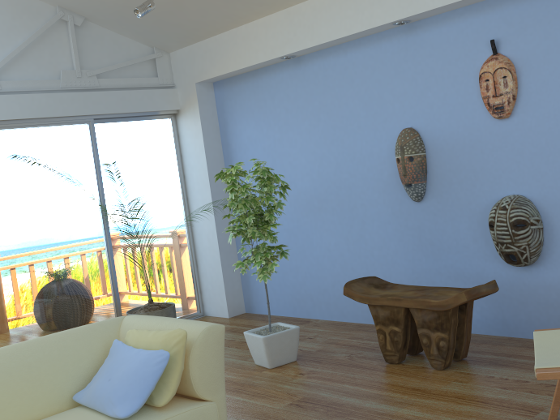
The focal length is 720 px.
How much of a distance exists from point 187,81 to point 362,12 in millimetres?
2267

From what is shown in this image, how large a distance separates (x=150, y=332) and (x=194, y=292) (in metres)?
3.59

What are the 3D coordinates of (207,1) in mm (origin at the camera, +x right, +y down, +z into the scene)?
(-579, -1657, 5673)

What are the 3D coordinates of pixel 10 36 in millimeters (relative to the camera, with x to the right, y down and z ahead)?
(-2209, -1432, 5986)

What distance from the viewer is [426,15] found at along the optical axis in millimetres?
4724

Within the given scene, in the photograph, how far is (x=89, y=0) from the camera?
599cm

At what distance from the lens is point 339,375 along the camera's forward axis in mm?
4476

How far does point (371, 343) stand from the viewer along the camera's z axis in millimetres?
5111

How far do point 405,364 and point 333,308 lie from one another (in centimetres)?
153

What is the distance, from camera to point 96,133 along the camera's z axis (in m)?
6.46

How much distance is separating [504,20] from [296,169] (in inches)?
89.2

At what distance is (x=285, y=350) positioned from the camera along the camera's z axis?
4894 millimetres

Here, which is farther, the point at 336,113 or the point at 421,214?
the point at 336,113

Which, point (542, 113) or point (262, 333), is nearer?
point (542, 113)

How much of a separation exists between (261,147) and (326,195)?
0.88m

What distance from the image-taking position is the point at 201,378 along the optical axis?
331 centimetres

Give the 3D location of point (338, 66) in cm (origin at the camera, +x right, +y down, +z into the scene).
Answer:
(45, -111, 553)

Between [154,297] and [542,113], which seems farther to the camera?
[154,297]

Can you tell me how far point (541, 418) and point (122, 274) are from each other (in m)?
4.19

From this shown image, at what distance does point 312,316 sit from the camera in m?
6.19

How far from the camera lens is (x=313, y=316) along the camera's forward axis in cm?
619

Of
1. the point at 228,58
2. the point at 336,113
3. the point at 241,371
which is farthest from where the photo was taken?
the point at 228,58

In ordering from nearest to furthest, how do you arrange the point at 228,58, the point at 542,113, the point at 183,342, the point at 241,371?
1. the point at 183,342
2. the point at 542,113
3. the point at 241,371
4. the point at 228,58
